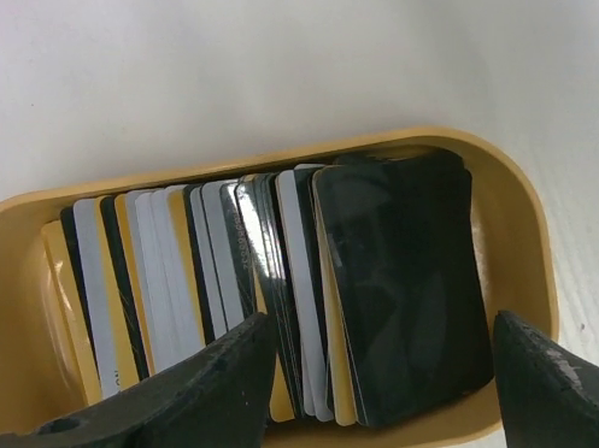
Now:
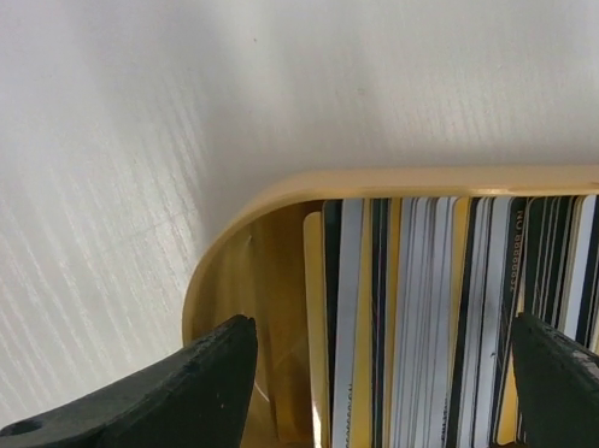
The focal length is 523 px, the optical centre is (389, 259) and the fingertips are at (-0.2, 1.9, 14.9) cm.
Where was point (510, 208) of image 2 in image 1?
[219, 194]
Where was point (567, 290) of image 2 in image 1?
[290, 261]
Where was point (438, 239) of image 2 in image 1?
[162, 229]
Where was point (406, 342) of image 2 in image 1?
[159, 328]
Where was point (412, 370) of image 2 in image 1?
[170, 353]
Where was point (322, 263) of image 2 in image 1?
[68, 263]
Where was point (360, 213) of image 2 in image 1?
[92, 215]
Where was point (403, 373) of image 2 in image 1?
[161, 358]
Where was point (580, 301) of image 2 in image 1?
[308, 269]
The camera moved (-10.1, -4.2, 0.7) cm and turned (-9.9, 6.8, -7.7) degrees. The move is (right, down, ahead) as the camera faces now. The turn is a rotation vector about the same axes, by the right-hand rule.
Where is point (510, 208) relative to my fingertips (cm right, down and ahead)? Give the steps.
In image 1: (219, 194)
Lens distortion: small
Without the rotation = (219, 194) rotated by (9.9, -6.8, 7.7) degrees = (156, 65)
Disparity in x = 156 - 510 = -354 px
Pixels from centre = 156 - 389 = -233 px
Depth = (focal length * move right - pixels from centre * move ahead) / disparity = (523 * (-10.1) - (-233) * 0.7) / (-354) = (-5282.3 - (-163.1)) / (-354) = -5119.2 / (-354) = 14.5 cm
Right of the camera = (x - centre x) * depth / focal length = (510 - 389) * 14.5 / 523 = 3.4 cm
Down from the camera = (y - centre y) * depth / focal length = (208 - 259) * 14.5 / 523 = -1.4 cm
From the fingertips = (right, down, depth) - fingertips = (3.4, -1.4, 14.5) - (-0.2, 1.9, 14.9) = (3.6, -3.3, -0.4) cm
Between the fingers? no
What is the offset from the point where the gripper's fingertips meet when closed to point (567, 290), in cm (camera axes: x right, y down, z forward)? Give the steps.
In image 1: (290, 261)
Lens distortion: small
Without the rotation = (290, 261) rotated by (9.9, -6.8, 7.7) degrees = (229, 150)
Disparity in x = 229 - 567 = -338 px
Pixels from centre = 229 - 389 = -160 px
Depth = (focal length * move right - pixels from centre * move ahead) / disparity = (523 * (-10.1) - (-160) * 0.7) / (-338) = (-5282.3 - (-112)) / (-338) = -5170.3 / (-338) = 15.3 cm
Right of the camera = (x - centre x) * depth / focal length = (567 - 389) * 15.3 / 523 = 5.2 cm
Down from the camera = (y - centre y) * depth / focal length = (290 - 259) * 15.3 / 523 = 0.9 cm
From the fingertips = (right, down, depth) - fingertips = (5.2, 0.9, 15.3) - (-0.2, 1.9, 14.9) = (5.4, -1.0, 0.4) cm
Between the fingers? no
